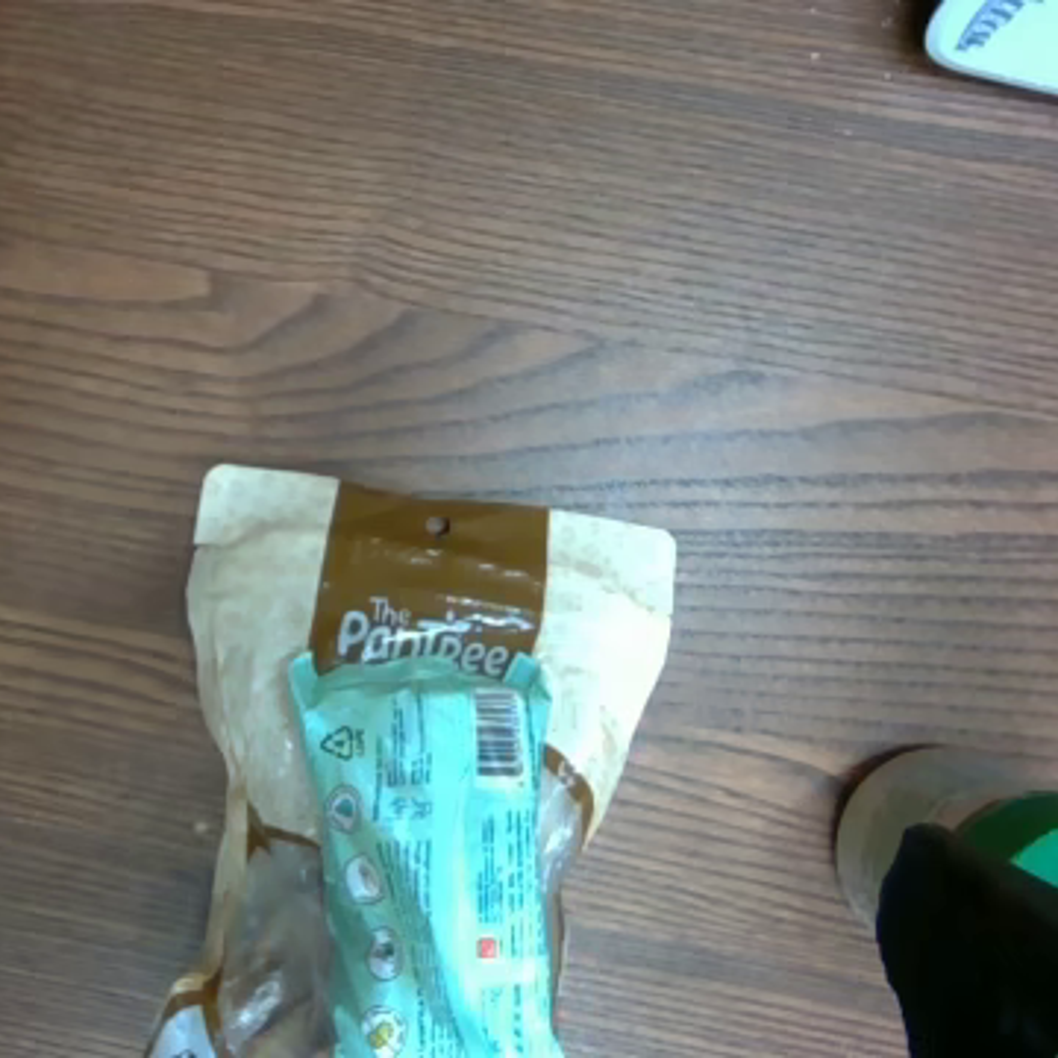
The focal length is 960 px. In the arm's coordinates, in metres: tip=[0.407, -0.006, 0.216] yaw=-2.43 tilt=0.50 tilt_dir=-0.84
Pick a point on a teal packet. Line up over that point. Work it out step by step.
Teal packet: pixel (421, 730)
Spot straight below the gripper: (415, 673)
Offset right in the image ≈ 0.002 m
Offset up in the image ≈ -0.015 m
Image right, in the arm's axes = (cos(yaw), sin(yaw)) = (cos(-2.43), sin(-2.43)) = (-0.757, -0.653)
Image up, in the arm's axes = (-sin(yaw), cos(yaw)) = (0.653, -0.757)
Move = offset right × image right + offset up × image up = 0.002 × (-0.757, -0.653) + (-0.015) × (0.653, -0.757) = (-0.011, 0.010) m
Goal = tip + move = (0.407, -0.006) + (-0.011, 0.010) = (0.396, 0.004) m
Length of the move = √((-0.011)² + 0.010²) = 0.015 m
Already lined up (within 0.02 m)? 0.015 < 0.02, so yes
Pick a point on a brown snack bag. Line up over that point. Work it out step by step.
Brown snack bag: pixel (357, 574)
Spot straight below the gripper: (415, 673)
Offset right in the image ≈ -0.018 m
Offset up in the image ≈ 0.028 m
Image right, in the arm's axes = (cos(yaw), sin(yaw)) = (cos(-2.43), sin(-2.43)) = (-0.757, -0.653)
Image up, in the arm's axes = (-sin(yaw), cos(yaw)) = (0.653, -0.757)
Move = offset right × image right + offset up × image up = -0.018 × (-0.757, -0.653) + 0.028 × (0.653, -0.757) = (0.032, -0.009) m
Goal = tip + move = (0.407, -0.006) + (0.032, -0.009) = (0.439, -0.015) m
Length of the move = √(0.032² + (-0.009)²) = 0.033 m
Already lined up (within 0.02 m)? 0.033 ≥ 0.02, so no
